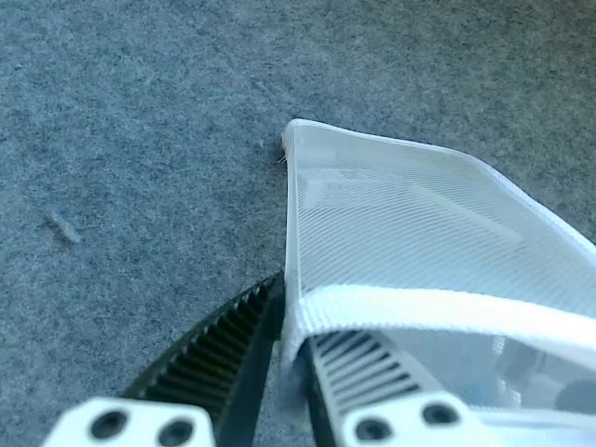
how far away is the small pale fleck at <60, 226> from the camera in this shot
Reply in plain English. -> The small pale fleck at <60, 226> sits about 26.1 cm away.
Estimate the camera's range to the spot at <158, 22>. Reply in plain English. -> The camera is 31.0 cm from the spot at <158, 22>.
Give me the depth of the spot at <76, 250>. Reply in plain English. -> That's 25.8 cm.
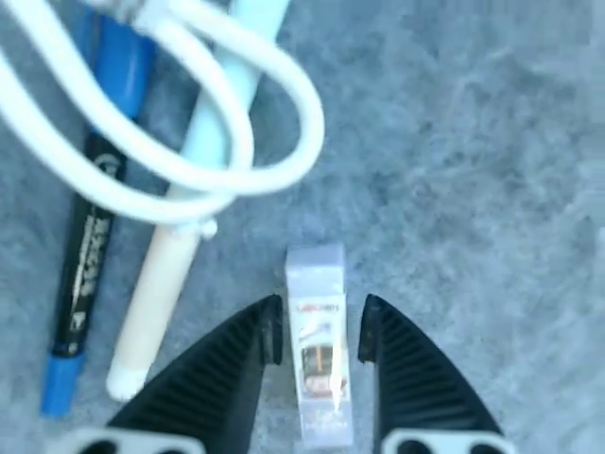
how far away is the pens at <156, 293> from the camera in this shot
Reply in plain English. -> The pens at <156, 293> sits about 12.1 cm away.
Estimate the camera's range to the spot at <456, 371>. Reply in plain English. -> The camera is 9.5 cm from the spot at <456, 371>.
Give me the depth of the spot at <430, 254>. Reply in plain English. -> That's 12.4 cm.
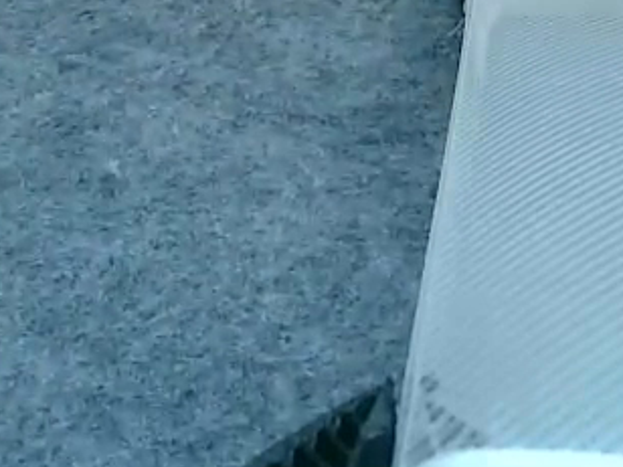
how far away is the spot at <363, 211> from the camera in this shot
Reply in plain English. -> The spot at <363, 211> sits about 23.8 cm away.
Estimate the camera's range to the spot at <19, 457>. Reply in plain English. -> The camera is 21.7 cm from the spot at <19, 457>.
Give me the depth of the spot at <278, 3>. Reply in plain English. -> That's 28.4 cm.
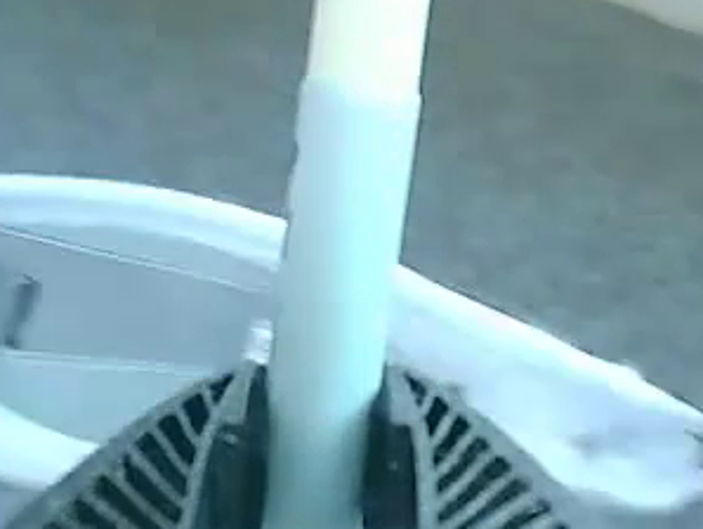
how far away is the white pen at <350, 166> from the camera in this shot
Reply in plain English. -> The white pen at <350, 166> sits about 11.5 cm away.
Estimate the camera's range to the spot at <50, 523>. Reply in plain English. -> The camera is 9.9 cm from the spot at <50, 523>.
Give me the depth of the spot at <623, 100>. Reply in plain English. -> That's 47.6 cm.
